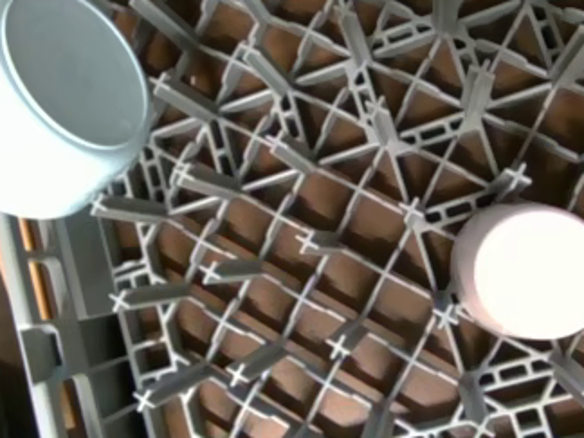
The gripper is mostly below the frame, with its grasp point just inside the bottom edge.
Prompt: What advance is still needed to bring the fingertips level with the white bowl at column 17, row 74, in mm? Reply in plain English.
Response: Only counting the approach direction, the white bowl at column 17, row 74 is forward of the fingertip plane by 168 mm.

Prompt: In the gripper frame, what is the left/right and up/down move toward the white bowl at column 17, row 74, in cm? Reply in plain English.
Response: To line the gripper up with the white bowl at column 17, row 74 in its own frame, it should move 12.2 cm left and 2.1 cm up.

